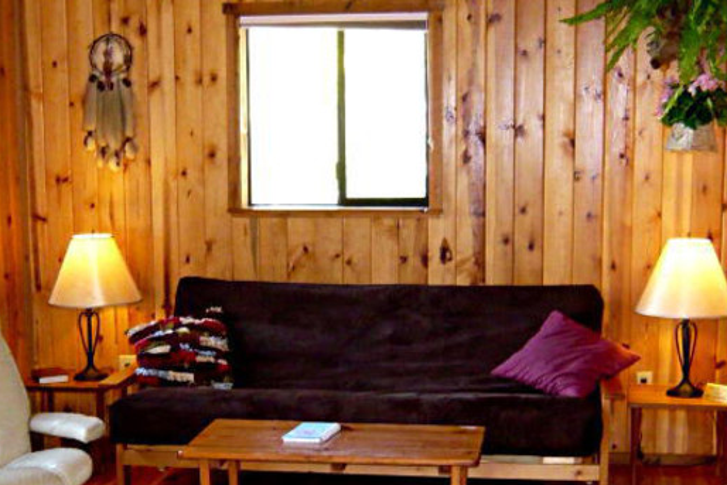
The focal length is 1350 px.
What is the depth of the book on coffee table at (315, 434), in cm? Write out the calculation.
Endpoints: (285, 433), (337, 433)
Real size ~ 18.1 cm
Apparent size = 337 - 285 = 52 px
Distance = focal length * real size / apparent size = 1350 * 18.1 / 52 = 469.9 cm
